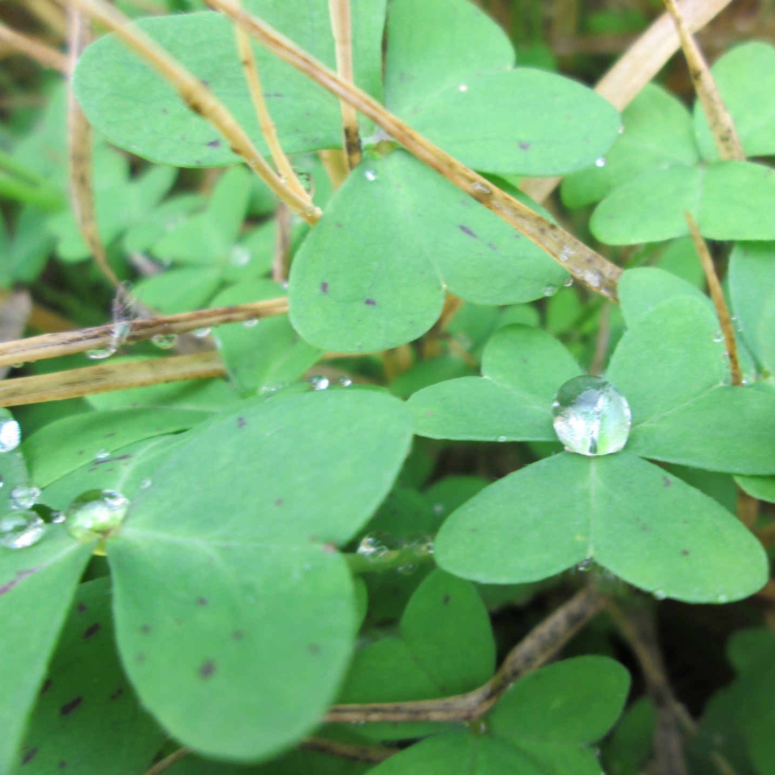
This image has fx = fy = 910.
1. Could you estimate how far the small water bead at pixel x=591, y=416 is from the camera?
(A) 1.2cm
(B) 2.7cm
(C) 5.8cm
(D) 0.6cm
C
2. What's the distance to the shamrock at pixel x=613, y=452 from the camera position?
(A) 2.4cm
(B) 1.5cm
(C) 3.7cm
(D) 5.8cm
D
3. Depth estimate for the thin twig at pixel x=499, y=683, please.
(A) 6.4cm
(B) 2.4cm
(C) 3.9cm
A
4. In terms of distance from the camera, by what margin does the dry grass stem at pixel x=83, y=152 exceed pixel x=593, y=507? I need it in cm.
2.7cm.
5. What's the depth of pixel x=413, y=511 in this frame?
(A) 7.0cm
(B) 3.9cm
A
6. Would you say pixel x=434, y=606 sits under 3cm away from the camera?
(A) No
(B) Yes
A
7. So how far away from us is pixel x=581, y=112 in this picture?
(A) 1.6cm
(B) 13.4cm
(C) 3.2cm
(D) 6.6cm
D
